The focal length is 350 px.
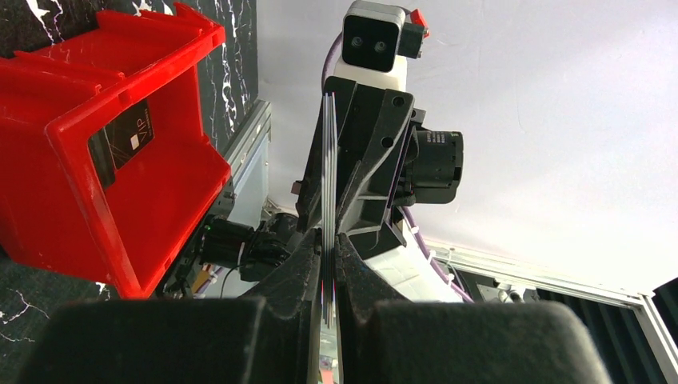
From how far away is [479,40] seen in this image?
0.477 m

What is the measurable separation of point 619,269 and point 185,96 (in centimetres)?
92.8

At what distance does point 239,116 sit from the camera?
51.5 centimetres

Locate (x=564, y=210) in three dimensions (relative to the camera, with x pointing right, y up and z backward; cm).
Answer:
(44.8, -3.0, -66.1)

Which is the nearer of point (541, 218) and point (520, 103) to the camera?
point (520, 103)

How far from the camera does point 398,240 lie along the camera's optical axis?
0.367 metres

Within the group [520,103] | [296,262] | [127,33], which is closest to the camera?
[296,262]

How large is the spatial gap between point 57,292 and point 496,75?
1.849ft

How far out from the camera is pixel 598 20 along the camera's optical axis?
433 millimetres

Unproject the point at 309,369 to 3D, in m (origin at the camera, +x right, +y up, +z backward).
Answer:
(-0.005, -0.035, -0.069)

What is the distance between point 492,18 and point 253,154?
41.9 cm

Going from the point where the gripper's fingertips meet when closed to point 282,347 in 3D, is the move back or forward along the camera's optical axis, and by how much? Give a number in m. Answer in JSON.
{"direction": "back", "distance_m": 0.101}

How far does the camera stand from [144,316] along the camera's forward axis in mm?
32

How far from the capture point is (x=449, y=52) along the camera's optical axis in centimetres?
49.6

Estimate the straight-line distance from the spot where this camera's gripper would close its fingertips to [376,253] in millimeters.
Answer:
238

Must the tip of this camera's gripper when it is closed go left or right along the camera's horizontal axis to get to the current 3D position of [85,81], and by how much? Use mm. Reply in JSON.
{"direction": "left", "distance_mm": 96}

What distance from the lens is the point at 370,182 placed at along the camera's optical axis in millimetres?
257

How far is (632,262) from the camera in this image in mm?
735

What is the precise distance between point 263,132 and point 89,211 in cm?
50.8

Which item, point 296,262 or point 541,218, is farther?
point 541,218

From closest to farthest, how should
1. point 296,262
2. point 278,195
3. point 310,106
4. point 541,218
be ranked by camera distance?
point 296,262
point 310,106
point 541,218
point 278,195

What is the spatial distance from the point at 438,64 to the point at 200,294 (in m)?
0.486

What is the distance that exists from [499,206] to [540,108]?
0.227 m

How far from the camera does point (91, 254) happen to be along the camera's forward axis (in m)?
0.170

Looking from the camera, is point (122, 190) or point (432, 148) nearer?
point (122, 190)

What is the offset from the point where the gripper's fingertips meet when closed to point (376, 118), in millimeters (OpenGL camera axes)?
(34, 74, -101)

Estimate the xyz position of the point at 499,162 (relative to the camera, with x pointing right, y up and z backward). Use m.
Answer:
(0.296, 0.059, -0.611)
